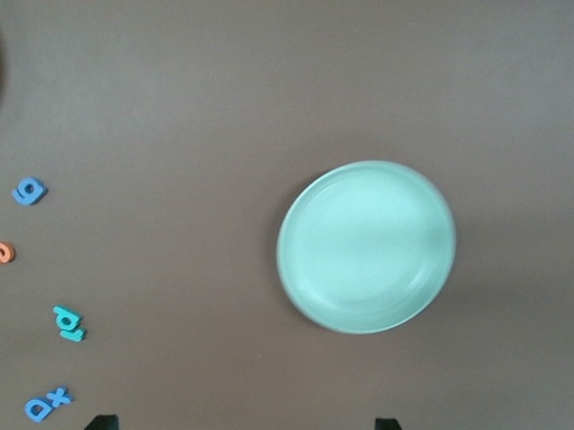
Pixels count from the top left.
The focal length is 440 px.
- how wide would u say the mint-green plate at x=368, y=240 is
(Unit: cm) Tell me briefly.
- The breadth of the mint-green plate at x=368, y=240 is about 20.0cm.
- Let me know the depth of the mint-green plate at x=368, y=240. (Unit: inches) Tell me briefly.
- The estimated depth of the mint-green plate at x=368, y=240 from the camera is 19.9in.
